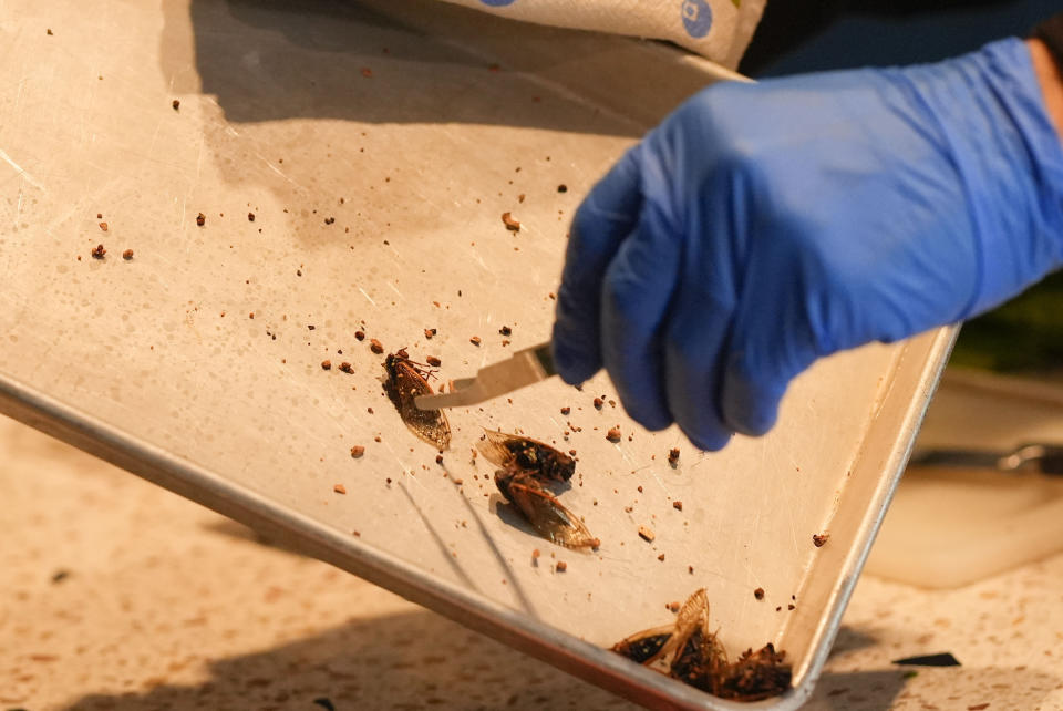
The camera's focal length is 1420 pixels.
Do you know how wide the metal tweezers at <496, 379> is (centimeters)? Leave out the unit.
0.9

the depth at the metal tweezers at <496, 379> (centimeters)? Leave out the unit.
41.6

